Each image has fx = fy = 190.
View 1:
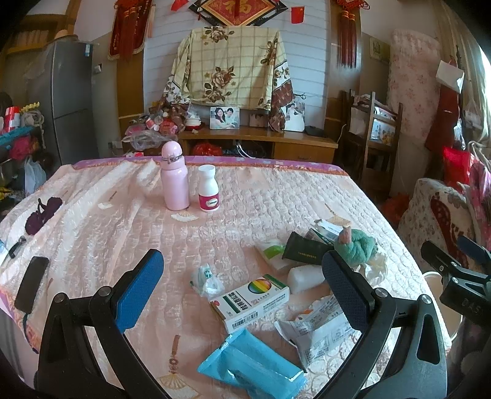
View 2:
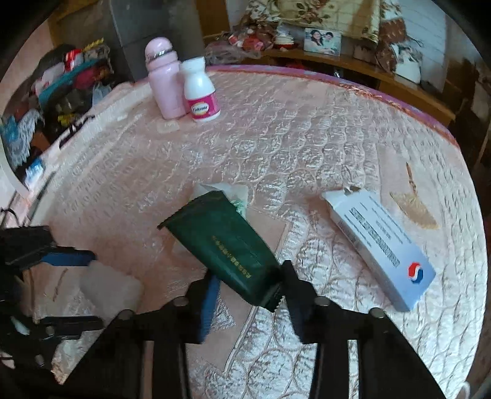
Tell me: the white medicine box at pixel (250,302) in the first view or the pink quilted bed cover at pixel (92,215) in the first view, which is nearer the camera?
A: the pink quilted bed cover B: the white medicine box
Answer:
B
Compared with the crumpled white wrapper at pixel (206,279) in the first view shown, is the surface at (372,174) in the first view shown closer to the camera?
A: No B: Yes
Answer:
A
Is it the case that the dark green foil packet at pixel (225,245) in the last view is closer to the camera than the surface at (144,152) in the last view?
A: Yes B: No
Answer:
A
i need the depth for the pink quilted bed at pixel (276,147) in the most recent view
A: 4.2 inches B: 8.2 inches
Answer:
B
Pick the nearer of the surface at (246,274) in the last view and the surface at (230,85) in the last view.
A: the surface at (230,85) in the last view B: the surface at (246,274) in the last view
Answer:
B
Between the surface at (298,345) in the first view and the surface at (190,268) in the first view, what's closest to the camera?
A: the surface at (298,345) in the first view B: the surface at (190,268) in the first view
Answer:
A
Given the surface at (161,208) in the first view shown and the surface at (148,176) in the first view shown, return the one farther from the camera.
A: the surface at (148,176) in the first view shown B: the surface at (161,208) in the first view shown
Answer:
A
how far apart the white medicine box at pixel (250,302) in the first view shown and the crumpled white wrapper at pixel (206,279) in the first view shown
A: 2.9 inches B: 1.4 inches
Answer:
A
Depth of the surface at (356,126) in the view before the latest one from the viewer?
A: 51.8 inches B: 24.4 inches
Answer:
A
